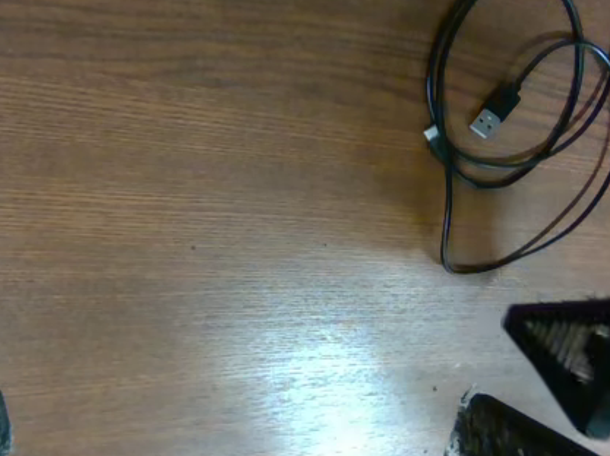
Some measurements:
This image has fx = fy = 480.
To face the small plug at (503, 100) head-on, the hand should translate 154 mm right and 28 mm up.
In the pointing direction, the distance still to close between the jaws and the small plug at (503, 100) is 219 mm.
